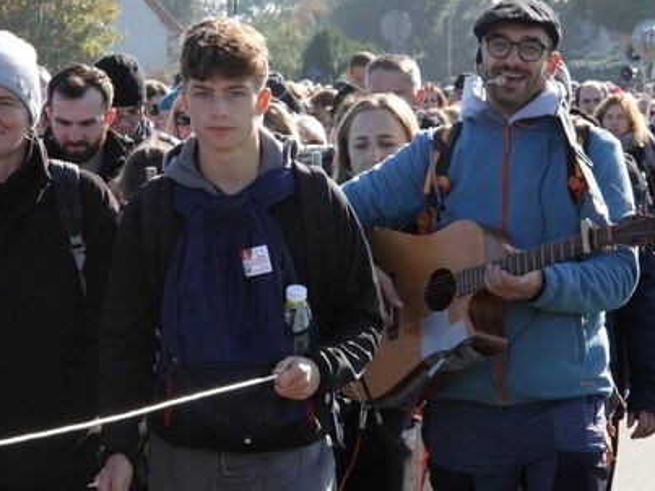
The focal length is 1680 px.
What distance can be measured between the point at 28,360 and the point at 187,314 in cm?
63

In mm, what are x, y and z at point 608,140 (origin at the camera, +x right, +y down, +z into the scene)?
(864, -322, 5169)

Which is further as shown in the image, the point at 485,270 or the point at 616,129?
the point at 616,129

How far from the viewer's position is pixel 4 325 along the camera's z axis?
4.53 metres

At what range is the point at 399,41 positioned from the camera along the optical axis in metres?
26.6

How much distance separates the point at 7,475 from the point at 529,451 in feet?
4.95

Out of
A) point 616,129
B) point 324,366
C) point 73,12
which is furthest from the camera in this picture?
point 73,12

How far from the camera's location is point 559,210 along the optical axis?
5.01m

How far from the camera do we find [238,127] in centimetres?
419

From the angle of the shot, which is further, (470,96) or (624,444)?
(624,444)

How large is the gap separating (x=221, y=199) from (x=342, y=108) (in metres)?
5.81

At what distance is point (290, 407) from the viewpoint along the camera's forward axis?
13.7 feet

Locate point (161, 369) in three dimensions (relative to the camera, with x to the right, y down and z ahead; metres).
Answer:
(-0.42, 0.31, 4.24)

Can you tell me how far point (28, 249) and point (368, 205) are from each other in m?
1.24

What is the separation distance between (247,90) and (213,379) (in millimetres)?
733

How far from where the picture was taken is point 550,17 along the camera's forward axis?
5.09 meters

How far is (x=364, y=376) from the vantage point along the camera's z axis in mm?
5407

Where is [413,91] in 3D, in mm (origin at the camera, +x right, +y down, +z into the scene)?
(451, -805, 8782)

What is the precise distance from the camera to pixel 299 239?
425cm

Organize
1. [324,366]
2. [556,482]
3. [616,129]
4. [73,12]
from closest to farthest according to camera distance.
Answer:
[324,366] < [556,482] < [616,129] < [73,12]

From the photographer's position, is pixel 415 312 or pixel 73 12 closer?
pixel 415 312

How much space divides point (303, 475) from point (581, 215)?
131 cm

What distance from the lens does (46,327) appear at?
457 centimetres
